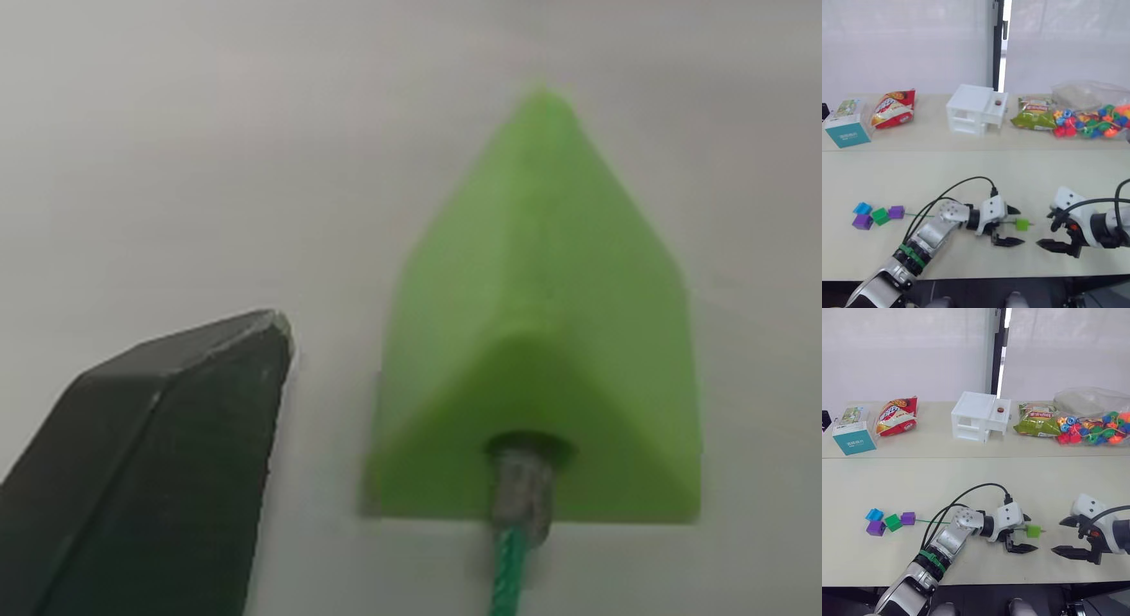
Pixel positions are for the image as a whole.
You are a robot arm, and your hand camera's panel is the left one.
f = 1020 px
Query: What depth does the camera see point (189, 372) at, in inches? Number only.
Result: 3
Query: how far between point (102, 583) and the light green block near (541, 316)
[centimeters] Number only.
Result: 3
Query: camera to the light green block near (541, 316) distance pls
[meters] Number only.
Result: 0.08
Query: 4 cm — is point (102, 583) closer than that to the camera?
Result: No.
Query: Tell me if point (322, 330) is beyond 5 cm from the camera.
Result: Yes.
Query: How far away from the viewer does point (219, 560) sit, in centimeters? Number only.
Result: 8
